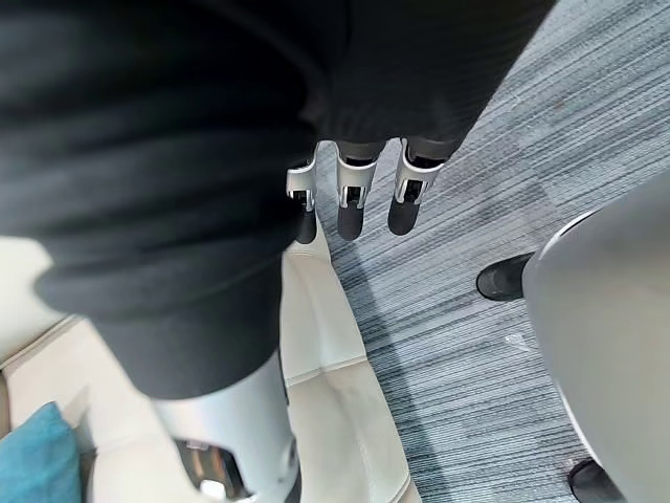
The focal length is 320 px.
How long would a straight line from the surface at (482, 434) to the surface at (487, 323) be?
It's about 0.189 meters.
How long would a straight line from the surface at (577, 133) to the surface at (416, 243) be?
It's about 0.299 meters.
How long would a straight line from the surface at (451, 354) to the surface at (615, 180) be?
It's about 0.367 meters.
